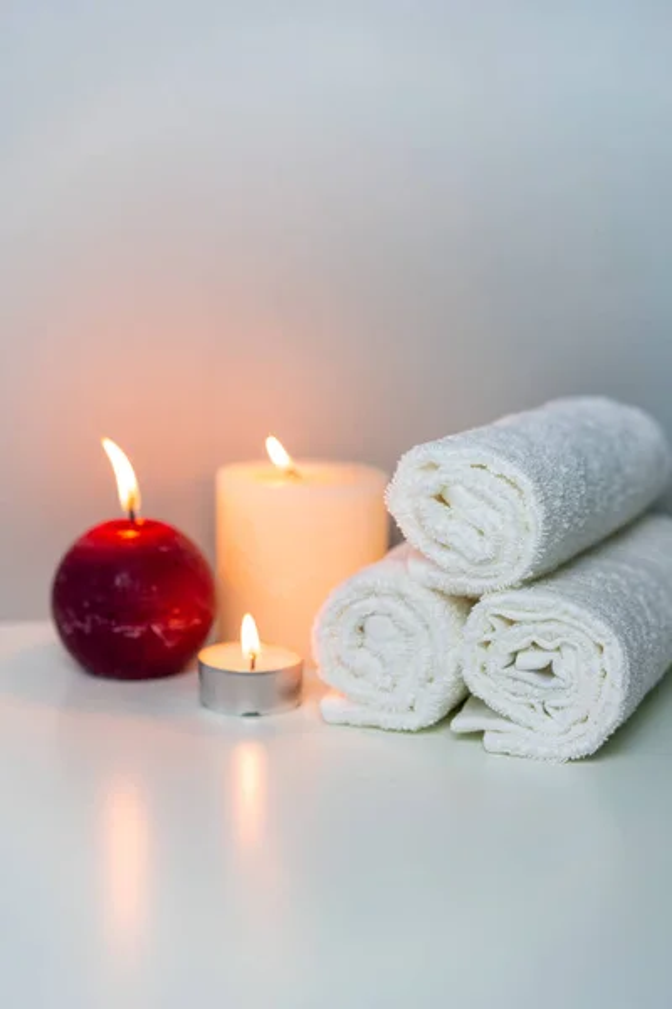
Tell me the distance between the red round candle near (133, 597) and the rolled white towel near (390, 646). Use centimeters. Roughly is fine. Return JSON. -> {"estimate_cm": 11}
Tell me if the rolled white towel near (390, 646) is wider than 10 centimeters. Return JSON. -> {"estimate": false}
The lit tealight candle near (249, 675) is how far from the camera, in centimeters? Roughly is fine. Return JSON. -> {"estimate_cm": 82}
